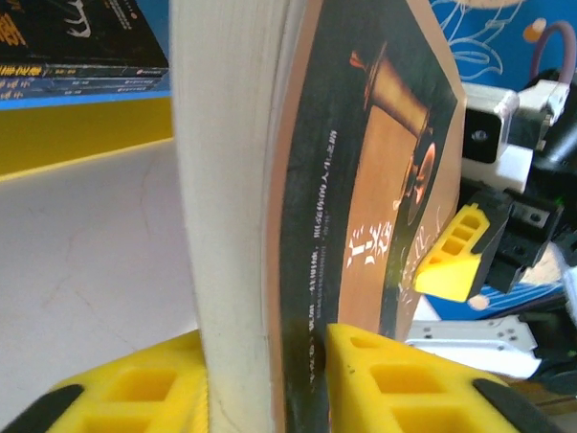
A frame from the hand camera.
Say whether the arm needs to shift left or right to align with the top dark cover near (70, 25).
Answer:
left
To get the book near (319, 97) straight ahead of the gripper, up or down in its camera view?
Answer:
up
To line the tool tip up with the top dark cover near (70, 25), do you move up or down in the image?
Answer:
up
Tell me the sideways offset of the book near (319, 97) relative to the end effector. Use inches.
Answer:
right 0.3 inches
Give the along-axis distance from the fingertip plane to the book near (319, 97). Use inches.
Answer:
0.5 inches
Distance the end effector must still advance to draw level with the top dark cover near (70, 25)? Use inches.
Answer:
10.7 inches
